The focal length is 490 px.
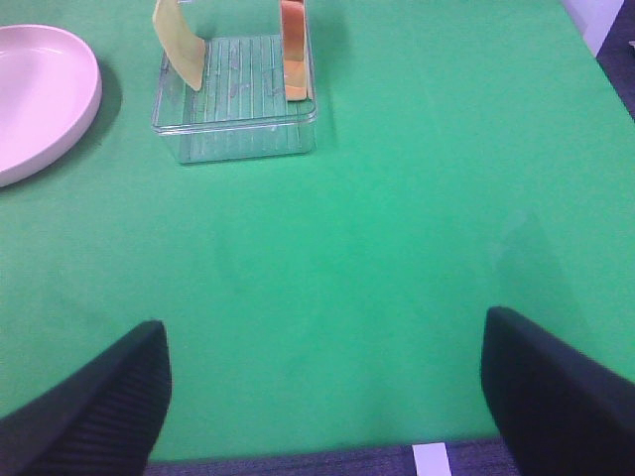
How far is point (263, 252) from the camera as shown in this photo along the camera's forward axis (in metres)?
0.38

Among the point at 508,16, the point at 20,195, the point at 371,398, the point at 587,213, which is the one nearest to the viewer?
the point at 371,398

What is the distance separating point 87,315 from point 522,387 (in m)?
0.33

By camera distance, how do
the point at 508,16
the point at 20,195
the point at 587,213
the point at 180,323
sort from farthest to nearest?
the point at 508,16 → the point at 20,195 → the point at 587,213 → the point at 180,323

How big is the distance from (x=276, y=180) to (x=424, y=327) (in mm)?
172

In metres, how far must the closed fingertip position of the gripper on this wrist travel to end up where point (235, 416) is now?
0.22

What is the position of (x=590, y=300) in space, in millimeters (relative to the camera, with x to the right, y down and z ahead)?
(189, 56, 347)

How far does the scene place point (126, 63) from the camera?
20.36 inches

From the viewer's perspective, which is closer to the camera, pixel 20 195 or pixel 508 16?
pixel 20 195

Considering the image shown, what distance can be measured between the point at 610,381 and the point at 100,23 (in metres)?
0.61

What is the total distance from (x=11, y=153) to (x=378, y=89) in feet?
1.10

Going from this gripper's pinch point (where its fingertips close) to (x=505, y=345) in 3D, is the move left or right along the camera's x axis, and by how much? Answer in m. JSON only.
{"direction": "right", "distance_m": 0.040}

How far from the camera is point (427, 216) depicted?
1.291ft

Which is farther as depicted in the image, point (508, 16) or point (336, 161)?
point (508, 16)

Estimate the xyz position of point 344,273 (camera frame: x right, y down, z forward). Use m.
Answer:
(0.020, 0.040, 0.369)

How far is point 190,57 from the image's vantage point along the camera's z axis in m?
0.49

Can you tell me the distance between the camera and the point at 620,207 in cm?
38.9

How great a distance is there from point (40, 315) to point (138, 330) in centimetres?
30.5

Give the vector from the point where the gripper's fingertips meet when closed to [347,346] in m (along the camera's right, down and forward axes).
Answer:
(0.020, 0.055, 0.218)

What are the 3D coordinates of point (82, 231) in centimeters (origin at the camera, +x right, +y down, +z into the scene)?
(-18.9, 0.9, 40.2)

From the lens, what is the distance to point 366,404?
31.7 cm

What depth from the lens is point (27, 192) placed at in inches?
16.78

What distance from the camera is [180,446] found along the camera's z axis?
1.015 ft

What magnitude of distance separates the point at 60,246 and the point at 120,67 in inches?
8.40

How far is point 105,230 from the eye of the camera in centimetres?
40.1

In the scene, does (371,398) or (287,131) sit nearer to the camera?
(371,398)

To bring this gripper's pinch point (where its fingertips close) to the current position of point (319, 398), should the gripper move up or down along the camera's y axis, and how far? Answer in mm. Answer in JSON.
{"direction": "down", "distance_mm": 84}
